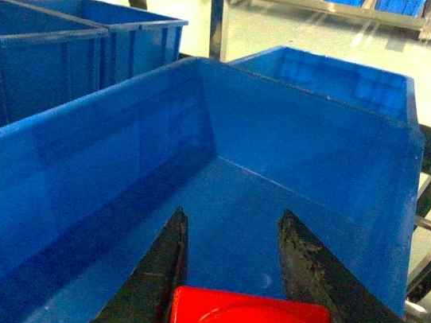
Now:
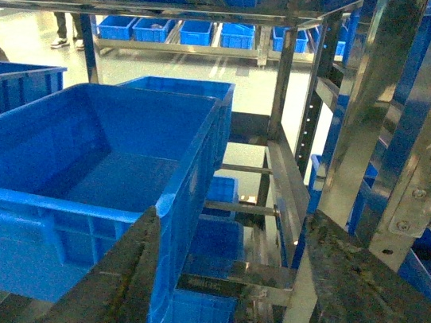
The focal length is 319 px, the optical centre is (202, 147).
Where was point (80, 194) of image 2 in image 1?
[160, 226]
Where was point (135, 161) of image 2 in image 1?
[246, 181]
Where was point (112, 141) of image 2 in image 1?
[220, 143]
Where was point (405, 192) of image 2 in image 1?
out of view
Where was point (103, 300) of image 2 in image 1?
on the gripper
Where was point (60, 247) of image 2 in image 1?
out of view
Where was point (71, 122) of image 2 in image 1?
[170, 112]
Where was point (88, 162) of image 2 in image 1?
[183, 168]
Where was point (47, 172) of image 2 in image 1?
[125, 180]
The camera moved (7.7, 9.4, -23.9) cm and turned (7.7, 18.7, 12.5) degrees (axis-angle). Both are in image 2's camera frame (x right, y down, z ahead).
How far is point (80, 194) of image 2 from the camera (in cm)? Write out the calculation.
Match in image 1: (160, 226)
Lens distortion: small
With the camera's turn undone = (160, 226) rotated by (-7.7, -18.7, -12.5) degrees = (68, 305)
Parallax in y = 305 - 194 = 111 px
Pixels from centre = 305 - 147 = 158 px
Depth = (focal length × move down - pixels from centre × move ahead) / parallax = (319 × 9.4 - 158 × (-23.9)) / 111 = (2998.6 - (-3776.2)) / 111 = 6774.8 / 111 = 61.0 cm
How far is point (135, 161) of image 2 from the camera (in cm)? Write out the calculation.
Match in image 1: (246, 181)
Lens distortion: small
With the camera's turn undone = (246, 181) rotated by (-7.7, -18.7, -12.5) degrees = (153, 226)
Parallax in y = 226 - 161 = 65 px
Pixels from centre = 226 - 147 = 79 px
Depth = (focal length × move down - pixels from centre × move ahead) / parallax = (319 × 9.4 - 79 × (-23.9)) / 65 = (2998.6 - (-1888.1)) / 65 = 4886.7 / 65 = 75.2 cm
